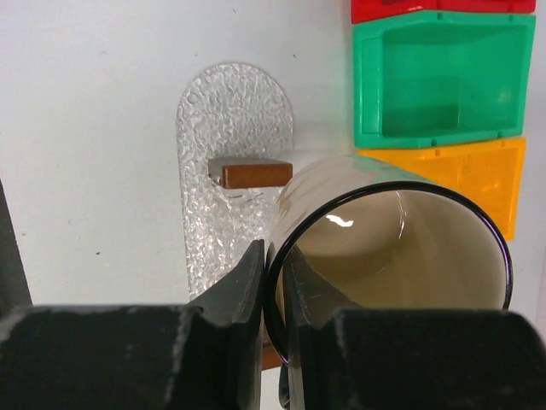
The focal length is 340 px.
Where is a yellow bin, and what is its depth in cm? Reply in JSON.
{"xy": [484, 171], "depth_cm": 40.5}
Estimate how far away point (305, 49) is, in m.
0.35
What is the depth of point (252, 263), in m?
0.11
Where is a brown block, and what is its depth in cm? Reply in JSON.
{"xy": [232, 172], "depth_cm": 26.3}
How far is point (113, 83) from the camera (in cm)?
29.7
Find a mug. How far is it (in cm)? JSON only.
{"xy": [395, 239], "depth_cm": 18.6}
